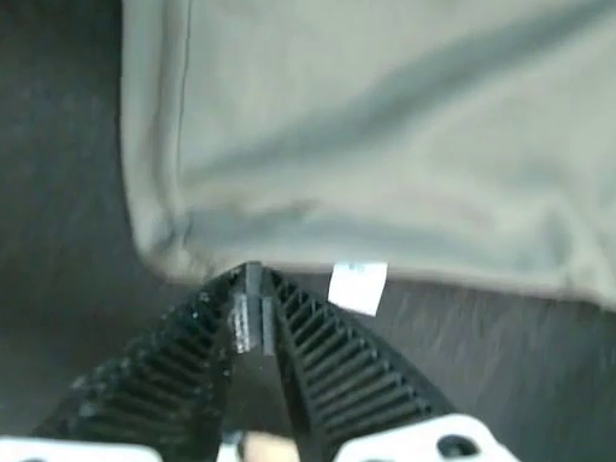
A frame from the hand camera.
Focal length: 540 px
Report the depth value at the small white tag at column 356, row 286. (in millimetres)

202 mm

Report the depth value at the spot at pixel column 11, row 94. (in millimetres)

194 mm

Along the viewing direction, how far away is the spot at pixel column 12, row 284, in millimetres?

215 mm

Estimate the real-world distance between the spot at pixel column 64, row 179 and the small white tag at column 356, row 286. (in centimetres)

11.3 cm

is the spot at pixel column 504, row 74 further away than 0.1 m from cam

Yes

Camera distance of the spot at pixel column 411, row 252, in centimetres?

19.5 cm

